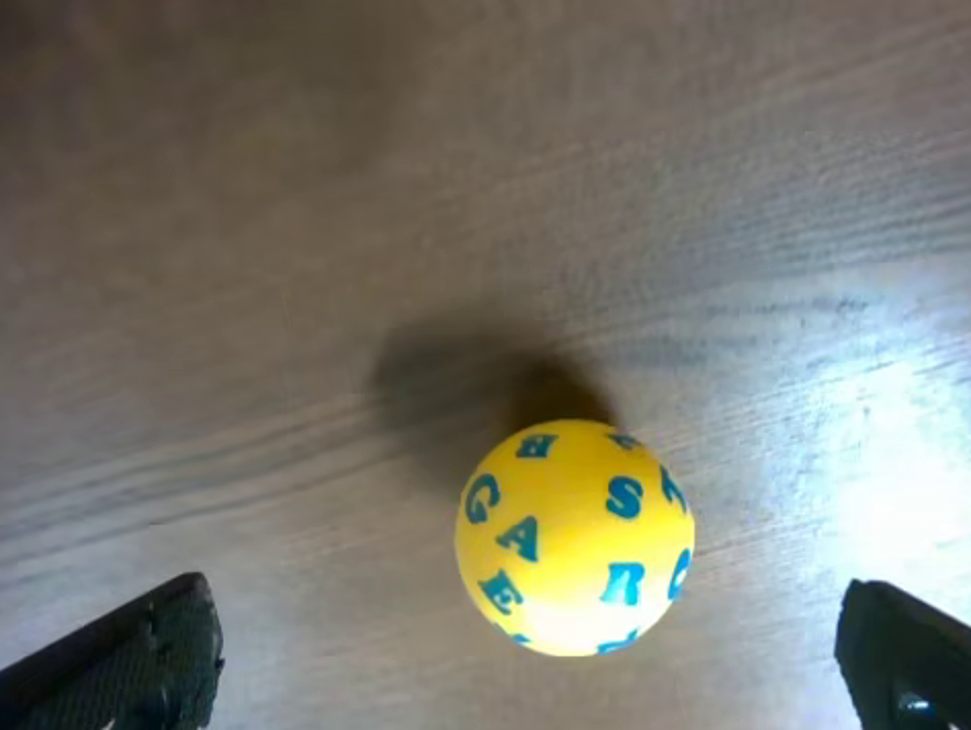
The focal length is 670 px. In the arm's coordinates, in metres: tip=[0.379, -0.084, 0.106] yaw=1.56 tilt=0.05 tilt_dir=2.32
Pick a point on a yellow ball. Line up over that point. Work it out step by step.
Yellow ball: pixel (572, 515)
Going straight down, the gripper lands at: (526, 334)
Error right in the picture ≈ 0.010 m
Error up in the picture ≈ -0.027 m
Picture right, in the arm's axes = (cos(yaw), sin(yaw)) = (cos(1.56), sin(1.56)) = (0.011, 1.000)
Picture up, in the arm's axes = (-sin(yaw), cos(yaw)) = (-1.000, 0.011)
Move = error right * picture right + error up * picture up = 0.010 * (0.011, 1.000) + (-0.027) * (-1.000, 0.011) = (0.027, 0.010) m
New position = tip + move = (0.379, -0.084) + (0.027, 0.010) = (0.406, -0.074) m
Distance to move = sqrt(0.027^2 + 0.010^2) = 0.029 m
Lined up already (within 0.02 m)? 0.029 >= 0.02, so no
